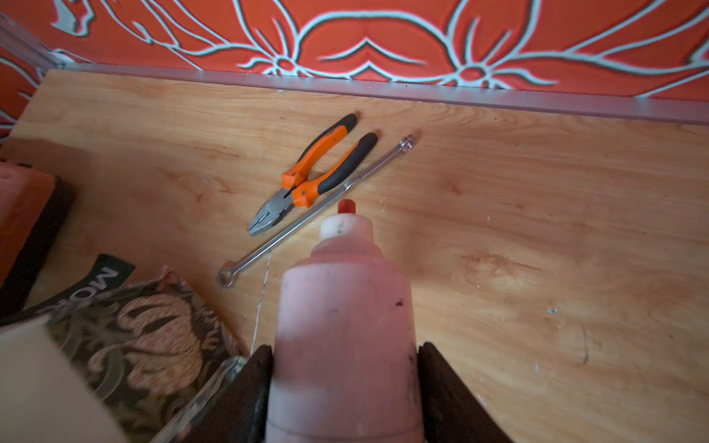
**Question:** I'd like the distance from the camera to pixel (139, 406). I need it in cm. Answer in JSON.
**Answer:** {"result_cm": 16.8}

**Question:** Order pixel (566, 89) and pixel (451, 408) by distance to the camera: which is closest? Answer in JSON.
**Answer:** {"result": "pixel (451, 408)"}

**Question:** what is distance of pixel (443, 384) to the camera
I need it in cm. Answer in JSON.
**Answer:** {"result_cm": 7.5}

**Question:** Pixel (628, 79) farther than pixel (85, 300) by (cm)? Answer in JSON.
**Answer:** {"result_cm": 4.5}

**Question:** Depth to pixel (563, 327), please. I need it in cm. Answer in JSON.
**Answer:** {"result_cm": 19.1}

